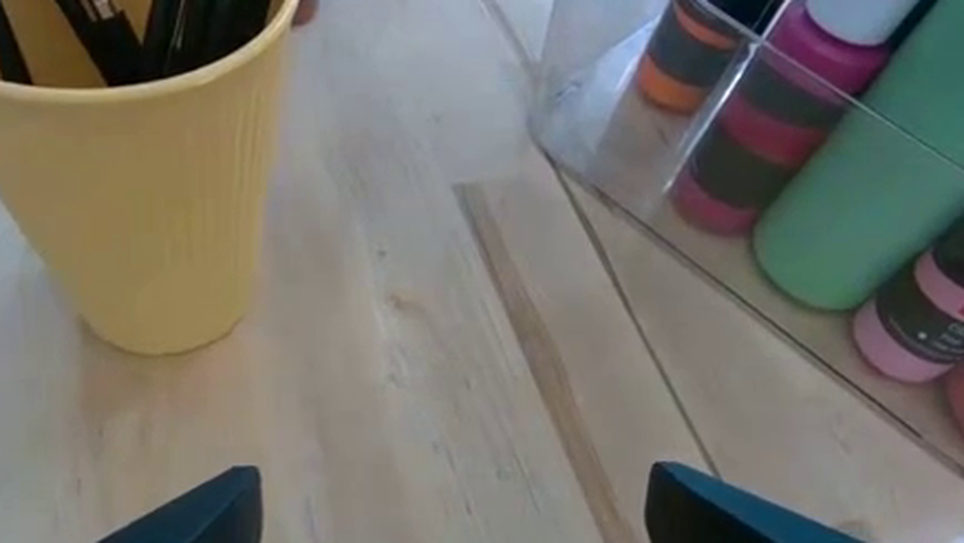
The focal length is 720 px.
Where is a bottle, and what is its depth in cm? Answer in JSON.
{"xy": [784, 111], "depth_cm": 21.3}
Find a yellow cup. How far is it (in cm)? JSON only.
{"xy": [126, 171], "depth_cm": 14.1}
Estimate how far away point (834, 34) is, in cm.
20.8
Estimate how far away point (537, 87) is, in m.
0.294
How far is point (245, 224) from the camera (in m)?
0.185
